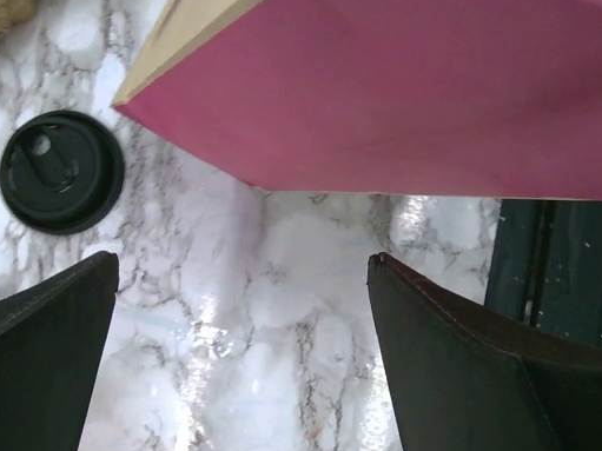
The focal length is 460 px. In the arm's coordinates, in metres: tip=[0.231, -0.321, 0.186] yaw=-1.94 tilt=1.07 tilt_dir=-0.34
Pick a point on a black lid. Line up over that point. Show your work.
Black lid: pixel (63, 165)
Going straight down, the gripper lands at: (264, 281)
Offset right in the image ≈ -0.137 m
Offset up in the image ≈ 0.078 m
Image right, in the arm's axes = (cos(yaw), sin(yaw)) = (cos(-1.94), sin(-1.94)) = (-0.361, -0.933)
Image up, in the arm's axes = (-sin(yaw), cos(yaw)) = (0.933, -0.361)
Move = offset right · image right + offset up · image up = -0.137 · (-0.361, -0.933) + 0.078 · (0.933, -0.361) = (0.122, 0.100) m
Goal = tip + move = (0.231, -0.321) + (0.122, 0.100) = (0.353, -0.221) m
Distance to move = √(0.122² + 0.100²) = 0.158 m
Lined up before the move (within 0.02 m)? 0.158 ≥ 0.02, so no
